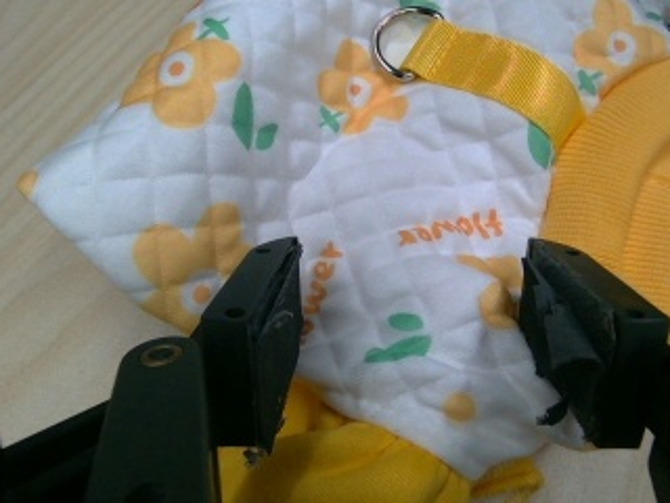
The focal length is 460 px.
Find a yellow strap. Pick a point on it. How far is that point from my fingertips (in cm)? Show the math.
Where the fingertips would meet: pixel (413, 281), depth ≈ 11.4 cm
Yellow strap: pixel (472, 61), depth ≈ 11.1 cm
Forward = object depth - fingertip depth = 11.1 - 11.4 = -0.3 cm
Right of the fingertips ≈ 1.4 cm
Down from the fingertips ≈ -5.4 cm
Distance = √(forward² + right² + down²) = √((-0.3)² + 1.4² + (-5.4)²) = 5.6 cm
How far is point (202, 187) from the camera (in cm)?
9.3
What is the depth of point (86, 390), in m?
0.114
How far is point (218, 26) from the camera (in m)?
0.097
